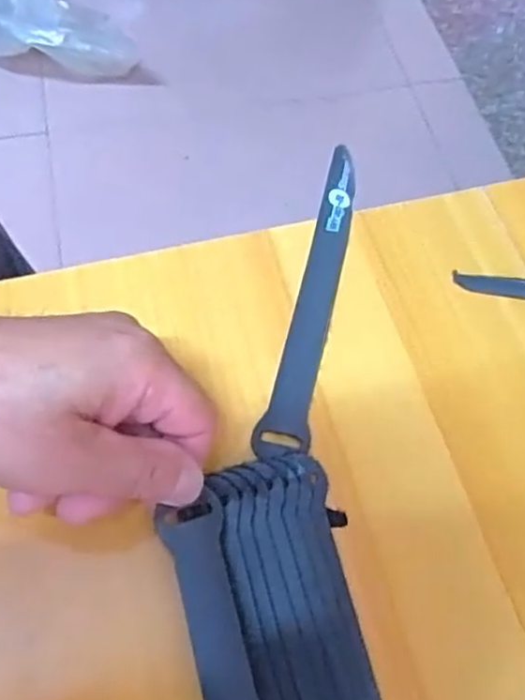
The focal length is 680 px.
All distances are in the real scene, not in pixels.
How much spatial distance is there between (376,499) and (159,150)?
0.913 metres

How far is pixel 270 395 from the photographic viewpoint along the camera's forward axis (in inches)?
13.00

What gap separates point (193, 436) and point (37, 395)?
71 mm

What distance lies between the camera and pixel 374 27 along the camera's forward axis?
123.0cm

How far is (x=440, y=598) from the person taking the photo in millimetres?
294

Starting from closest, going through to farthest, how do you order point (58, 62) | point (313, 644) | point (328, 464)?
point (313, 644), point (328, 464), point (58, 62)

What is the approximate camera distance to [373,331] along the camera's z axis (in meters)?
0.349

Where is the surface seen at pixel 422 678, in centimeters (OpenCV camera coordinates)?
(6.4, 13.2, 27.7)

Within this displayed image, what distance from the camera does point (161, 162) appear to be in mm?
1106

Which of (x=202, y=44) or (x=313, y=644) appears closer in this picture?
(x=313, y=644)

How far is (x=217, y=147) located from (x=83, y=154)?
21.7cm

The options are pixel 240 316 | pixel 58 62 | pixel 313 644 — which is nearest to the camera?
pixel 313 644

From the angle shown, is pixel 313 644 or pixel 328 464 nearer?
pixel 313 644

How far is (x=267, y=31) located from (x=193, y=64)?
169 millimetres

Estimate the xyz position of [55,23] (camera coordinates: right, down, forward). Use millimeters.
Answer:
(-316, -499, 1052)

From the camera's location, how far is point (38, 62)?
1118 millimetres

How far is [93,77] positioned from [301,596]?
3.424ft

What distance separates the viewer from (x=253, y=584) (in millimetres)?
286

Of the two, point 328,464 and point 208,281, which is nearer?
point 328,464

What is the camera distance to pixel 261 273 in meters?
0.363

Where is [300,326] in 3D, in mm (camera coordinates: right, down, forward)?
(20, -12, 352)

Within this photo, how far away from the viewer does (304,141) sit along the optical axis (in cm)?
111.7

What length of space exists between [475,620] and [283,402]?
12.7 centimetres
